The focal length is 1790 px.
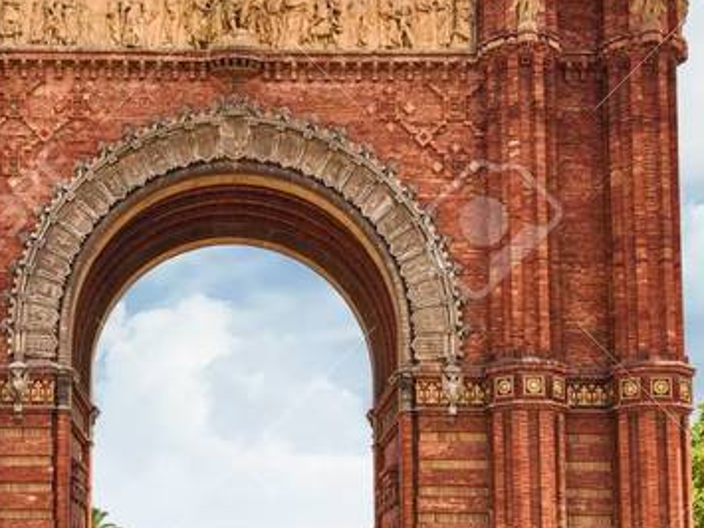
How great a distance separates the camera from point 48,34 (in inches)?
1404

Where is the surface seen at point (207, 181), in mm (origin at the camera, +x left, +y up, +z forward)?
(2912, 1656, 35912)

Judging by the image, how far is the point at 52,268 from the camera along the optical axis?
3493cm

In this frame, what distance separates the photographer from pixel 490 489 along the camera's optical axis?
34.6 meters

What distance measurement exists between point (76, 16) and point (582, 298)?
11.6m

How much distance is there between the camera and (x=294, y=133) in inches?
1405

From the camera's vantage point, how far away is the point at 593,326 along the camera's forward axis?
35.7m

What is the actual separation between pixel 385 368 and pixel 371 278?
2513 mm

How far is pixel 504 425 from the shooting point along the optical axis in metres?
34.4

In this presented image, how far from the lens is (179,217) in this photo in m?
38.7

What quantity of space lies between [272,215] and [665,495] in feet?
34.0

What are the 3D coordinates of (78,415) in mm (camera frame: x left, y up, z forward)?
(5687, -3155, 37133)

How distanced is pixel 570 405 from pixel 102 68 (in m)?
11.4

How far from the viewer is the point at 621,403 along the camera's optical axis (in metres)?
34.8

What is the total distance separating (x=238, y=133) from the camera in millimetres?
35594

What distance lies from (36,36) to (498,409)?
11770 millimetres

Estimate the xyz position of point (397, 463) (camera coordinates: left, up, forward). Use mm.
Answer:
(-900, -3977, 36183)

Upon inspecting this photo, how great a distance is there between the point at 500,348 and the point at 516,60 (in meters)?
5.64
